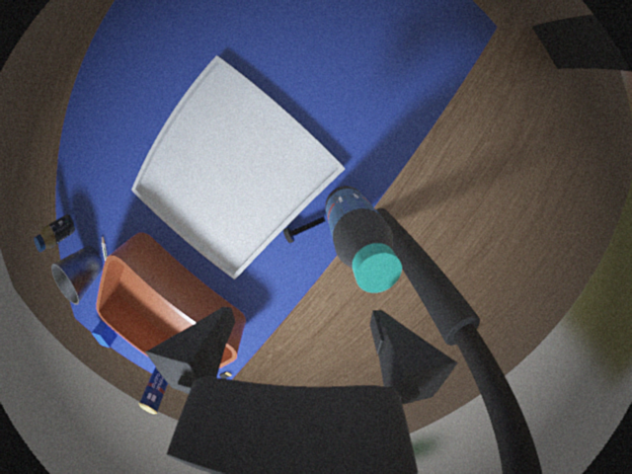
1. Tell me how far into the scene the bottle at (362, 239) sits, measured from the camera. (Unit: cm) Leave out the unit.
14.5
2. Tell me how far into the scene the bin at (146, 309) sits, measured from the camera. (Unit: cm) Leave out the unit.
32.6
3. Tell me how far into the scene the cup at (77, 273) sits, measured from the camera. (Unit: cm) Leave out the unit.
21.1
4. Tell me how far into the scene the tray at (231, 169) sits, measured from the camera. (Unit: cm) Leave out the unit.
23.1
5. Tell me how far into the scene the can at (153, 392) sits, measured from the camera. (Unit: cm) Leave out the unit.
35.5
